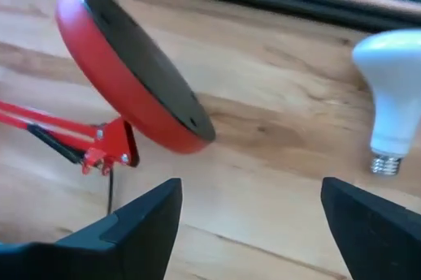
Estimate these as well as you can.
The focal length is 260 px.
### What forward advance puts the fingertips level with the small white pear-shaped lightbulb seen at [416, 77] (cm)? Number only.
10.7

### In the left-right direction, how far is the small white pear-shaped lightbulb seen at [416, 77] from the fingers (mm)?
right 126

